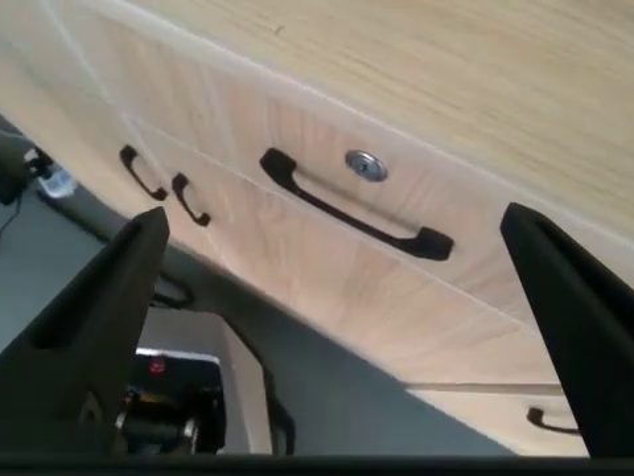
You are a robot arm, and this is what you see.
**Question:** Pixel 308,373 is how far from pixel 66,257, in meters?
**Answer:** My estimate is 0.680 meters.

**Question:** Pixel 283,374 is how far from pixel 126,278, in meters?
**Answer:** My estimate is 0.992 meters.

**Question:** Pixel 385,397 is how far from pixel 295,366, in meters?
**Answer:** My estimate is 0.228 meters.

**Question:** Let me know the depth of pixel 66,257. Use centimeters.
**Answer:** It's 107.7 centimeters away.

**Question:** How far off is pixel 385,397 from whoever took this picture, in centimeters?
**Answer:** I'd estimate 103.5 centimeters.

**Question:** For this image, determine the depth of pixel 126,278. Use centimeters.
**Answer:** 9.0 centimeters.

